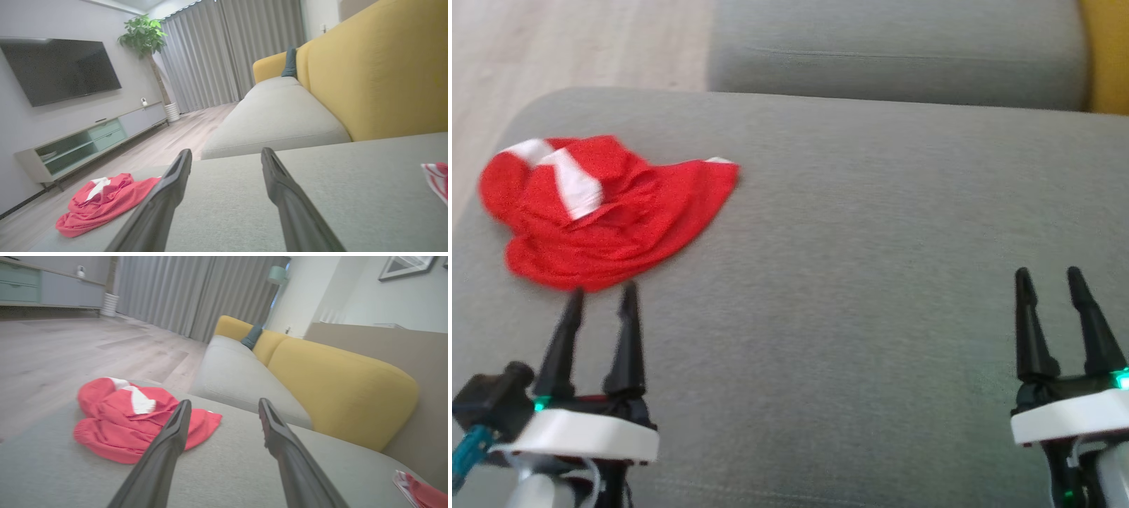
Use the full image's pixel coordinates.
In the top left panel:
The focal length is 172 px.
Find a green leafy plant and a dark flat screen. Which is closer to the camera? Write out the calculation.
Green leafy plant: pixel (143, 34), depth ≈ 303.6 cm
Dark flat screen: pixel (59, 69), depth ≈ 200.5 cm
Comparison: 200.5 < 303.6
Closer: dark flat screen
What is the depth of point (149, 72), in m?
3.490
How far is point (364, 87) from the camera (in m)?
0.464
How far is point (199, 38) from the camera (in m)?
3.589
